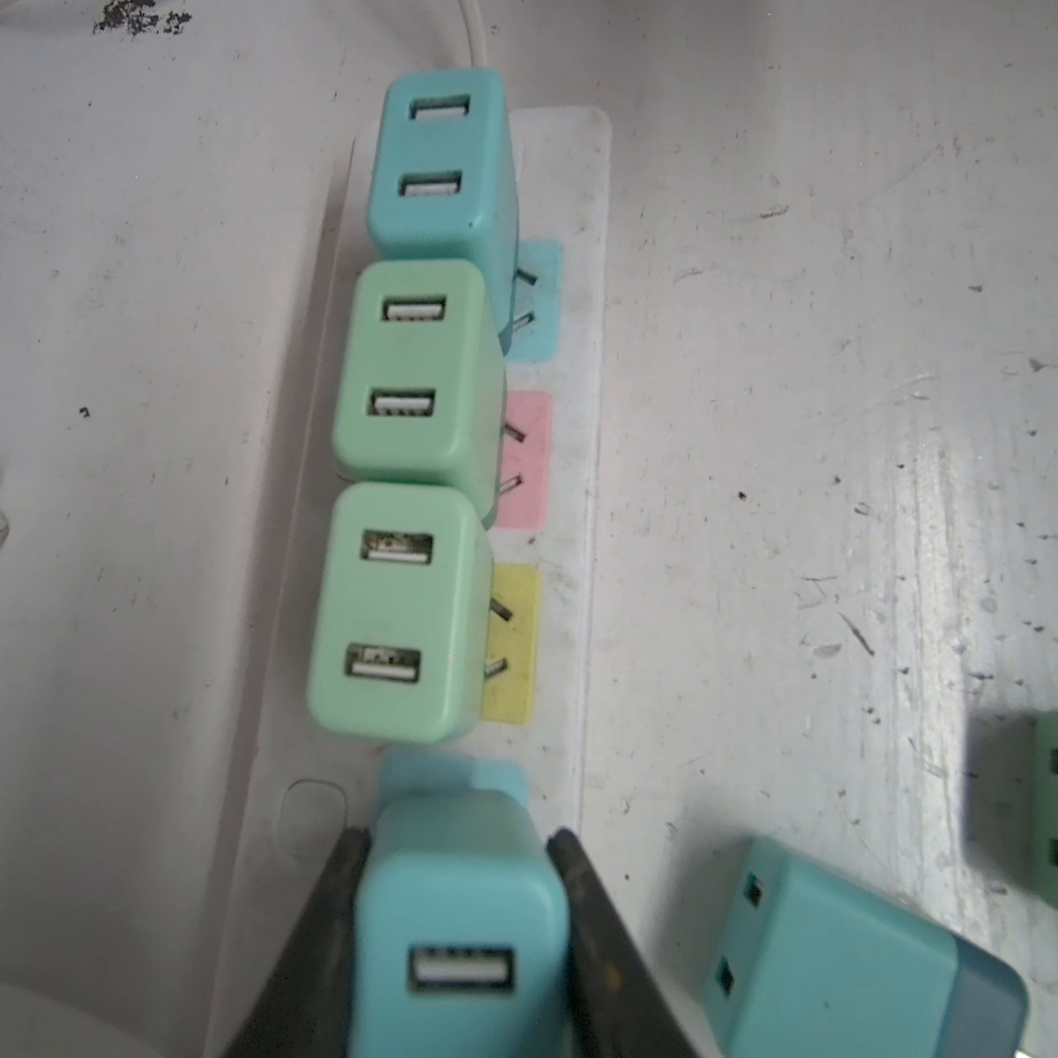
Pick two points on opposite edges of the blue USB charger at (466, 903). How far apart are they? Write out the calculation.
True size ≈ 2.6 cm
Edge pixels: (353, 903), (567, 903)
Apparent size = 567 - 353 = 214 px
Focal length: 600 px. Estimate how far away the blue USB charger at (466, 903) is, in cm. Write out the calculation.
Depth = focal length · true size / apparent size = 600 · 2.6 / 214 = 7.3 cm
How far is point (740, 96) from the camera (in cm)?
19.7
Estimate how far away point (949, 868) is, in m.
0.14
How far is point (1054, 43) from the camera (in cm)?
18.2
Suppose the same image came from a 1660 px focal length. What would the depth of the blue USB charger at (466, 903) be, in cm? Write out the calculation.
Depth = focal length · true size / apparent size = 1660 · 2.6 / 214 = 20.2 cm
